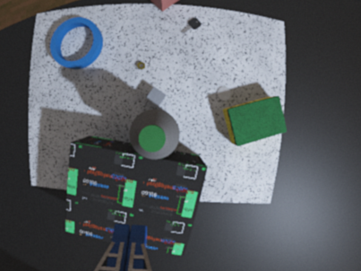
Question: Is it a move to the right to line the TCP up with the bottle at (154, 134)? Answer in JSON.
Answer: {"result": true}

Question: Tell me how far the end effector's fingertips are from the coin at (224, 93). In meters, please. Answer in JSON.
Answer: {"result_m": 0.332}

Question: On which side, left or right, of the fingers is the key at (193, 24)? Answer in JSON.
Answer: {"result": "right"}

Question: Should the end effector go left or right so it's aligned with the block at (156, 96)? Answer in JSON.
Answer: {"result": "right"}

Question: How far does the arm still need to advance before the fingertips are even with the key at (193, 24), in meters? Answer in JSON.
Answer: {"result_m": 0.350}

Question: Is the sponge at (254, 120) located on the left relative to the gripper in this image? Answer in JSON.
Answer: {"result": false}

